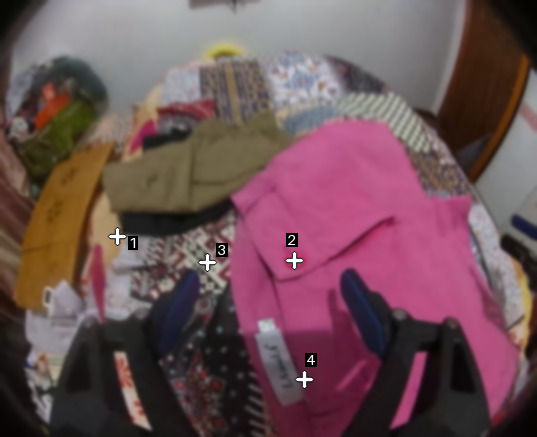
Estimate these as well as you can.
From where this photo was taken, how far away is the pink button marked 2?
about 15.9 cm
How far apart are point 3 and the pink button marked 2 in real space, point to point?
about 11.5 cm
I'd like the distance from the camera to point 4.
about 10.2 cm
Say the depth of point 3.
about 22.7 cm
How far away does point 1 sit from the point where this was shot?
about 25.5 cm
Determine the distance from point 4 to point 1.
about 30.8 cm
